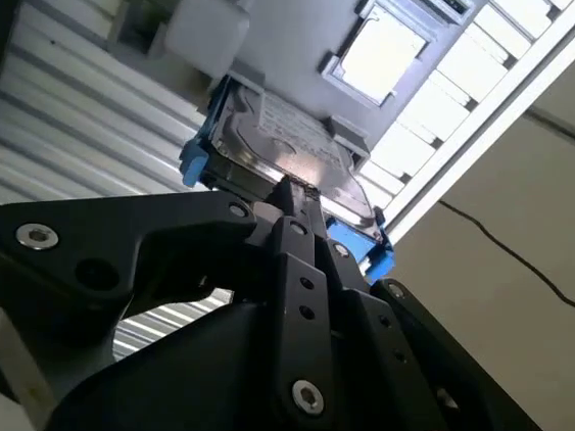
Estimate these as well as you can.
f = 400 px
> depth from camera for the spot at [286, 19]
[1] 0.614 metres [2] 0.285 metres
2
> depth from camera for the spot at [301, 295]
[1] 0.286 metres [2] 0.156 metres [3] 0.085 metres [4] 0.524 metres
3
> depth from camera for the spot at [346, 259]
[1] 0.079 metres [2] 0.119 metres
2
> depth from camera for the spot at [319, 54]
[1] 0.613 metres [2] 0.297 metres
2
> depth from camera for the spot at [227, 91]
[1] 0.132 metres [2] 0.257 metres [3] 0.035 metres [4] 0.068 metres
2
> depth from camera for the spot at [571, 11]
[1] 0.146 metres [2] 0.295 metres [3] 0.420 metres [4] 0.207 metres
2
